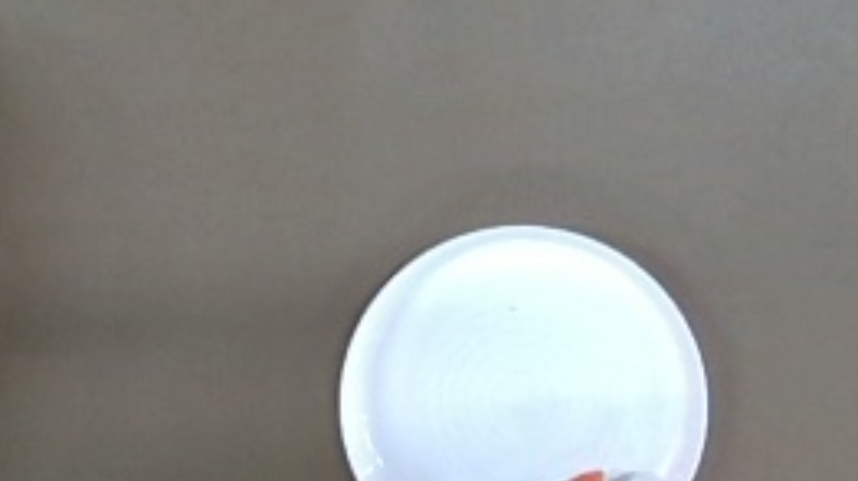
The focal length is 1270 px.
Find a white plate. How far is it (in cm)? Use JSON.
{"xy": [502, 355], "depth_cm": 64.1}
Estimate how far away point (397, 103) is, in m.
0.636
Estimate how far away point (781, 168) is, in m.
0.630
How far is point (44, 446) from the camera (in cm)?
66.8
